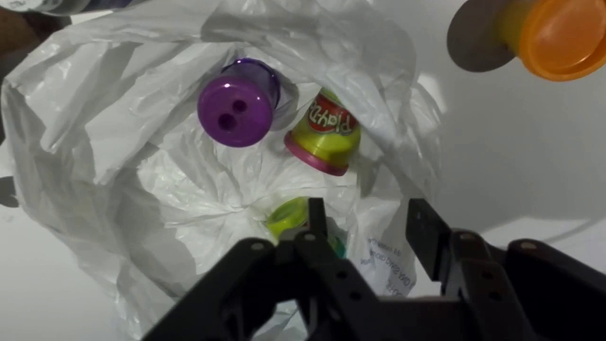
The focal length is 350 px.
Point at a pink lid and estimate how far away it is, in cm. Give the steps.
Pixel: (314, 159)
Endpoints: (284, 139), (343, 175)
Apparent size = sqrt((343 - 284)^2 + (175 - 139)^2) = 69 px
True size ≈ 4.8 cm
Distance from the camera = focal length * true size / apparent size = 350 * 4.8 / 69 = 24.3 cm
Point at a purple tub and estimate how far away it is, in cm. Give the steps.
Pixel: (241, 119)
Endpoints: (201, 90), (273, 113)
Apparent size = sqrt((273 - 201)^2 + (113 - 90)^2) = 76 px
True size ≈ 4.3 cm
Distance from the camera = focal length * true size / apparent size = 350 * 4.3 / 76 = 19.8 cm
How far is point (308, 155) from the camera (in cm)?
22.9
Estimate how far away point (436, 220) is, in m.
0.139
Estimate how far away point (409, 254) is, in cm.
24.1
